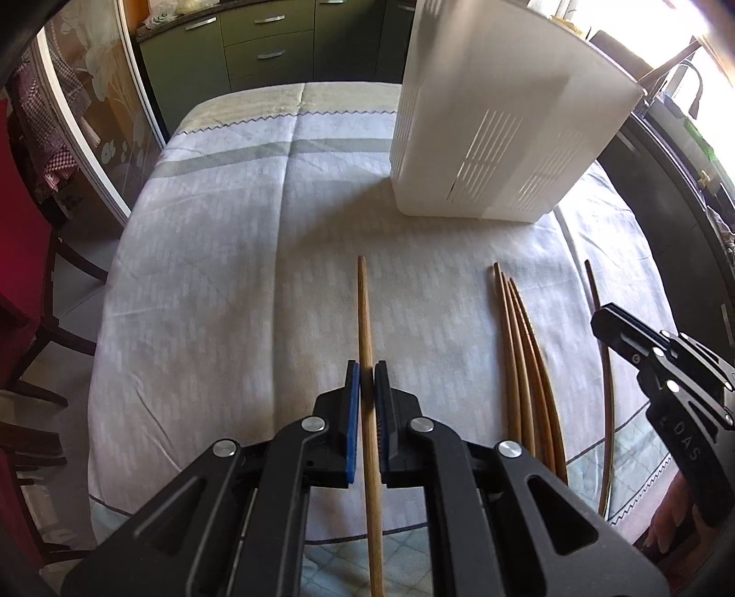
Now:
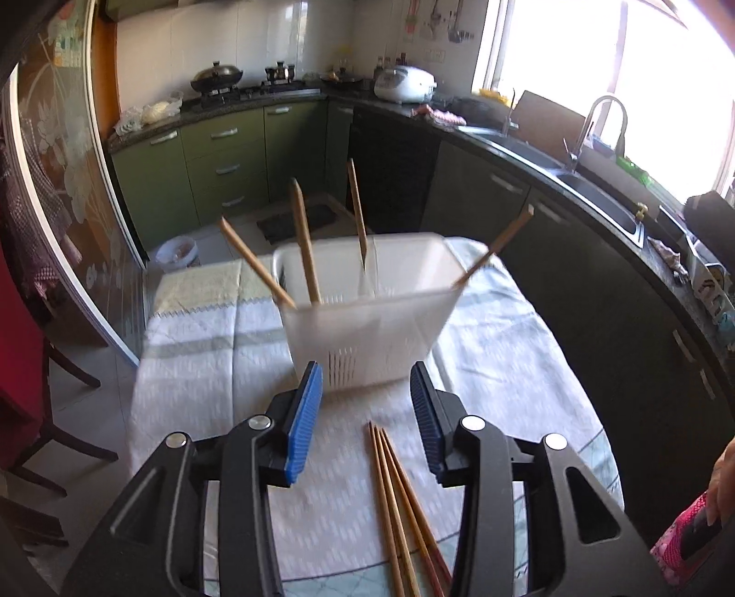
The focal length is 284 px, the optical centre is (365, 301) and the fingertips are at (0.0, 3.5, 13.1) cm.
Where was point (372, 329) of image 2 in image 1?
[548, 99]
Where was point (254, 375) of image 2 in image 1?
[320, 184]
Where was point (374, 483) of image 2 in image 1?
[502, 363]
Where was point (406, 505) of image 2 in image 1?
[541, 403]
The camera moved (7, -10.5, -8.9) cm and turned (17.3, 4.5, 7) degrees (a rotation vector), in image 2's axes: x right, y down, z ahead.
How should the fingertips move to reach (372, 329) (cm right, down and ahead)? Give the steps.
Same point in image 1: (548, 99)
Lens distortion: too large to triangulate
Depth by eye ~ 21.1 cm
Right of the camera = (x - centre x) * depth / focal length = (372 - 365) * 21.1 / 284 = 0.5 cm
Down from the camera = (y - centre y) * depth / focal length = (329 - 301) * 21.1 / 284 = 2.1 cm
Offset = (right, down, depth) - fingertips = (0.5, 2.1, 21.1) - (0.0, 3.5, 13.1) = (0.5, -1.4, 8.0) cm
Between the fingers? no
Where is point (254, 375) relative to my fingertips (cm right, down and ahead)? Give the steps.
Same point in image 1: (320, 184)
Lens distortion: too large to triangulate
Depth by eye ~ 30.0 cm
Right of the camera ~ -12.7 cm
Down from the camera ~ 8.6 cm
Offset = (right, down, depth) - fingertips = (-12.7, 8.6, 30.0) - (0.0, 3.5, 13.1) = (-12.7, 5.1, 16.9) cm
Between the fingers? no
